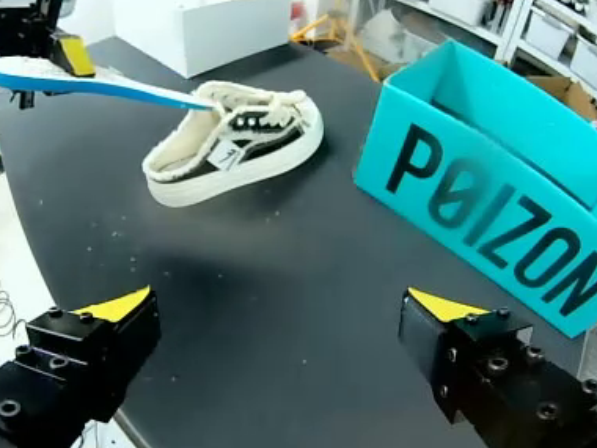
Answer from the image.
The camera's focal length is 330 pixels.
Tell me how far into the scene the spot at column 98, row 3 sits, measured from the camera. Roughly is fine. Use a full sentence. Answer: The spot at column 98, row 3 has a depth from the camera of 116 cm.
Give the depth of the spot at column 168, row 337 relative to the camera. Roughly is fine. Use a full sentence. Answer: The spot at column 168, row 337 has a depth from the camera of 29 cm.
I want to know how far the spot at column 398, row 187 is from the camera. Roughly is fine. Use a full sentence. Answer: The camera is separated from the spot at column 398, row 187 by 39 cm.
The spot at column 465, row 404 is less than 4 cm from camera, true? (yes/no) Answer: no
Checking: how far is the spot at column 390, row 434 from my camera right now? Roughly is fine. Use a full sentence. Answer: The spot at column 390, row 434 appears at a camera distance of 26 cm.
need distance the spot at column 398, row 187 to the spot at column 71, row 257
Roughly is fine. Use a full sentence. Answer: From the spot at column 398, row 187 to the spot at column 71, row 257 it is 40 cm.
